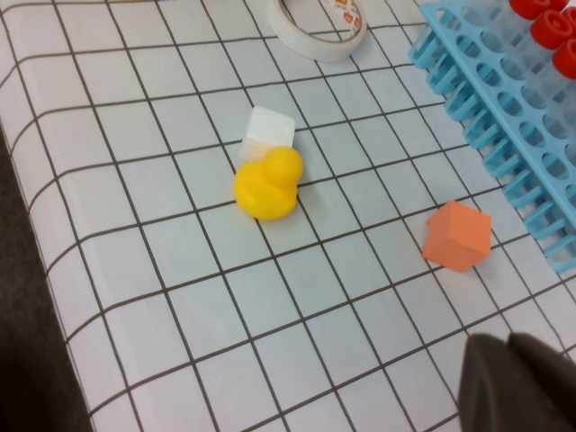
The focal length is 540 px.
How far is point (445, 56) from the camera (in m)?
0.488
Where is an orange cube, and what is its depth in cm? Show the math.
Location: (458, 236)
Edge pixels: (427, 223), (489, 250)
Size in the image = sqrt((489 - 427)^2 + (250 - 223)^2) = 68 px
Actual size: about 5.3 cm
Depth = focal length * actual size / size in the image = 540 * 5.3 / 68 = 42.1 cm
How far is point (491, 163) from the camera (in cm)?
49.4
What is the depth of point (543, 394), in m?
0.088
